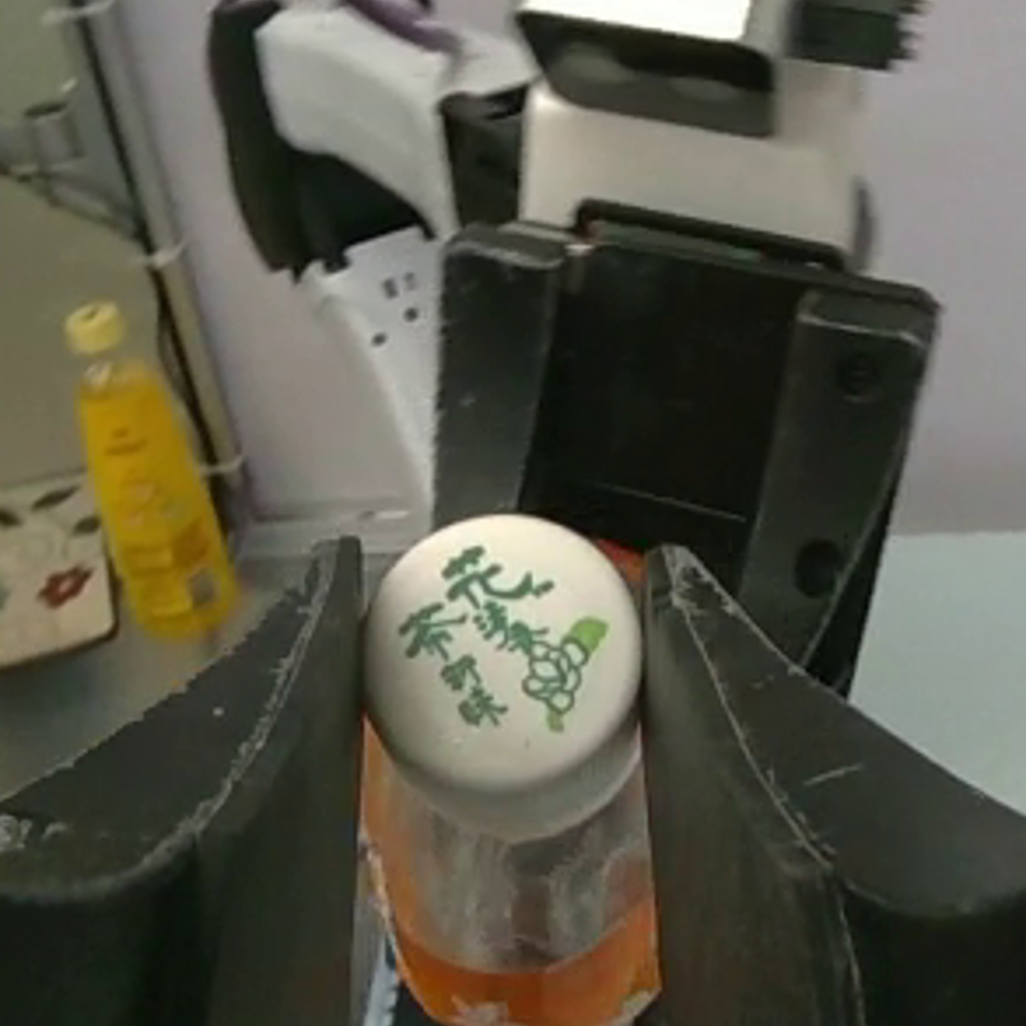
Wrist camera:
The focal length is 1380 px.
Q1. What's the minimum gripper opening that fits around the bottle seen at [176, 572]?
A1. 6.3 cm

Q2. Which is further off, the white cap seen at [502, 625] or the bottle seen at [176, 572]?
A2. the bottle

